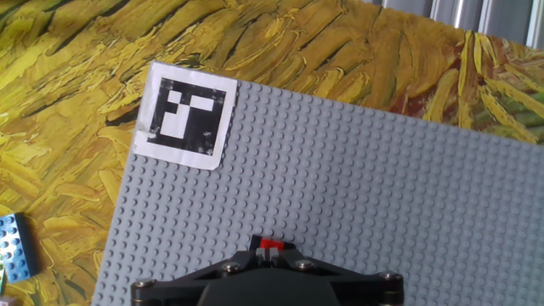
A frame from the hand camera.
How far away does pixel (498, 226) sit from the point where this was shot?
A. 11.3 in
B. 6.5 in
A.
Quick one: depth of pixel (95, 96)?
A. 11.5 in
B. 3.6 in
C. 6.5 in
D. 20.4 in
A.
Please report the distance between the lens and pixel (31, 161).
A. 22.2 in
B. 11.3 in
B.
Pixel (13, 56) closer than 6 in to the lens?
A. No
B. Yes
A.
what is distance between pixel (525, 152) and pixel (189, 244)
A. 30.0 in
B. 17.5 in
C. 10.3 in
C.
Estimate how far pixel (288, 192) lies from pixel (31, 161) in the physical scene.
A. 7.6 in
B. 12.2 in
A.
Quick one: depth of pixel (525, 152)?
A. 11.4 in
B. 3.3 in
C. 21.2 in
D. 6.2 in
A.
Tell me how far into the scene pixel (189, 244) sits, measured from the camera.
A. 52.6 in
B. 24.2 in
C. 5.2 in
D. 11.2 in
D.
